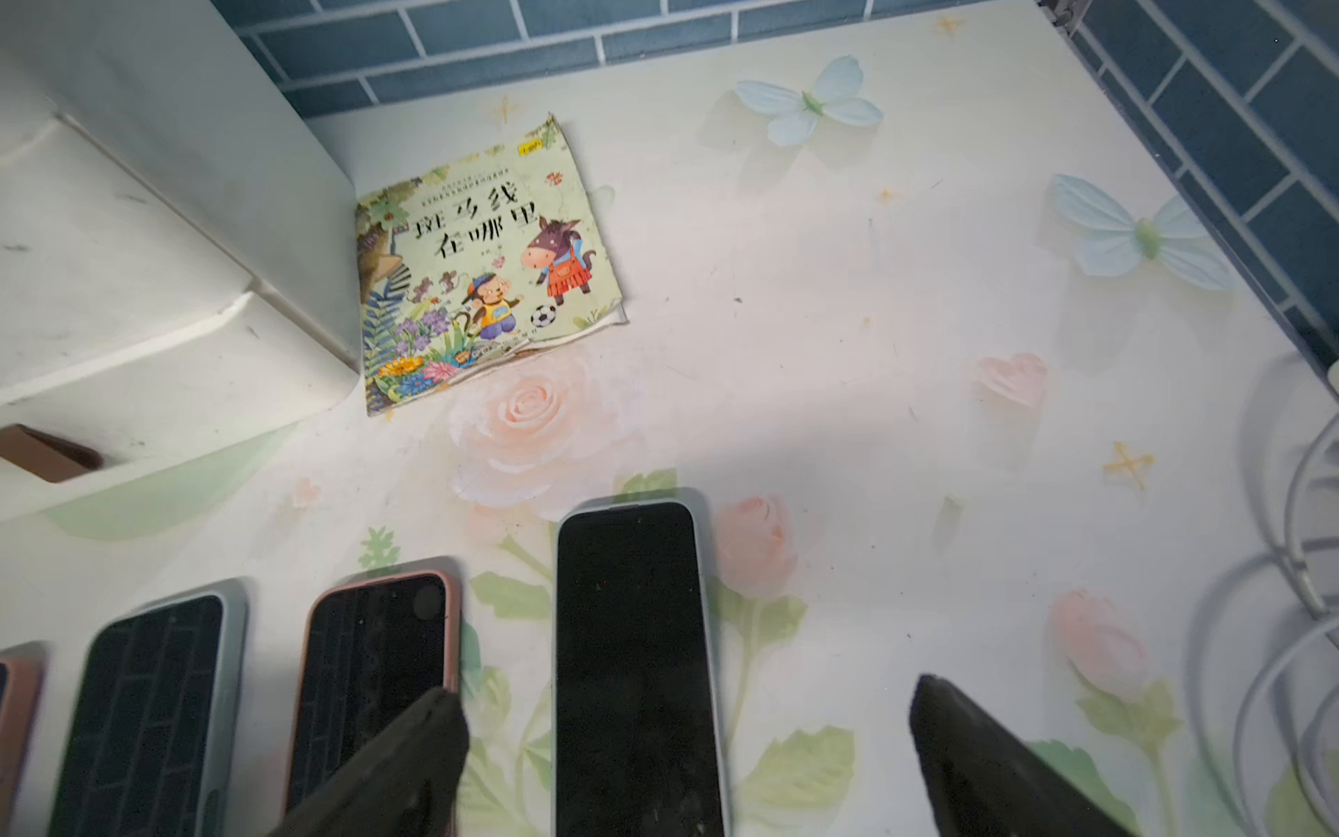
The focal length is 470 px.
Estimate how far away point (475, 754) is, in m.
0.219
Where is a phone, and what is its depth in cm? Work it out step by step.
Location: (634, 695)
Edge pixels: (554, 668), (713, 668)
Span in the image = 713 - 554 = 159 px
Real span ~ 7.5 cm
Distance from the camera = focal length * real span / span in the image = 470 * 7.5 / 159 = 22.2 cm
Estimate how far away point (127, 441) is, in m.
0.261
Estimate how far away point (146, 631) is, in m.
0.244
